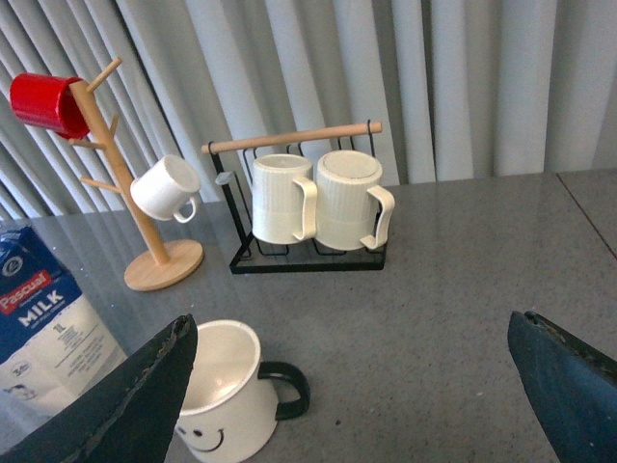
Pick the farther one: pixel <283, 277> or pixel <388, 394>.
pixel <283, 277>
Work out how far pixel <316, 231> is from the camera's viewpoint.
46.9 centimeters
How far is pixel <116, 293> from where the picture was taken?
59.2 centimeters
